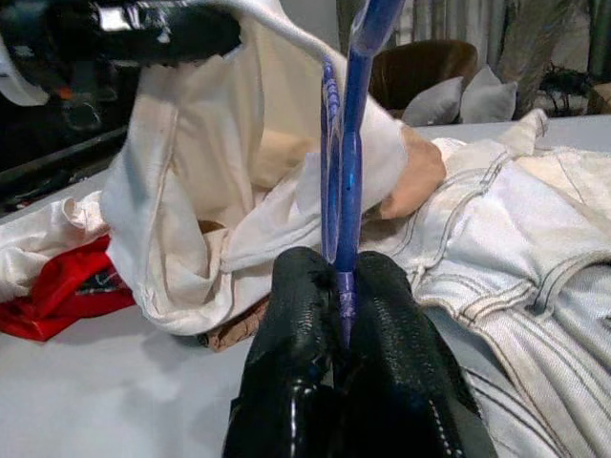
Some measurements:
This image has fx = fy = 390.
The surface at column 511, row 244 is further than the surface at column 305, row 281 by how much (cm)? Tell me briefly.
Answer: Approximately 16.6 centimetres.
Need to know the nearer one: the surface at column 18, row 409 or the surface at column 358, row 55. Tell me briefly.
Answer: The surface at column 358, row 55.
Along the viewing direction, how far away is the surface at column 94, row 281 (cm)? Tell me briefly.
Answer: Around 32.7 centimetres.
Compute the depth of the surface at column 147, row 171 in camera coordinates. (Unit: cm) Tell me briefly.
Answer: The depth is 24.4 centimetres.
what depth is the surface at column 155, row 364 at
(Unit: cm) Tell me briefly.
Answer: Its depth is about 27.4 centimetres.
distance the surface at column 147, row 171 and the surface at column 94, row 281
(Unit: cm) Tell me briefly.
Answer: Roughly 14.0 centimetres in a straight line.
